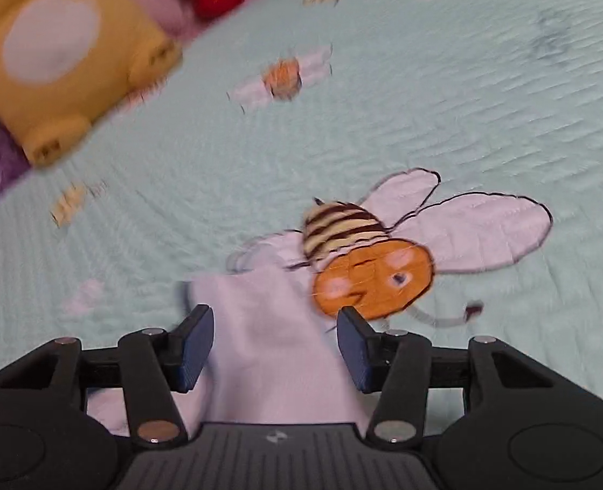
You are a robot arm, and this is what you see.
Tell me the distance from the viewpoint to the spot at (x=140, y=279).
32.2 cm from the camera.
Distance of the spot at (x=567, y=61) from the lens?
That's 25.7 cm.
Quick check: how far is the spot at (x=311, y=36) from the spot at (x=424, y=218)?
~40.3 cm
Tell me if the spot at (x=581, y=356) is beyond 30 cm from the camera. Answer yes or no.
No.
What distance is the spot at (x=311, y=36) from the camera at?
51.9 cm, roughly.
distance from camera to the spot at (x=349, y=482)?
Approximately 5.1 cm.
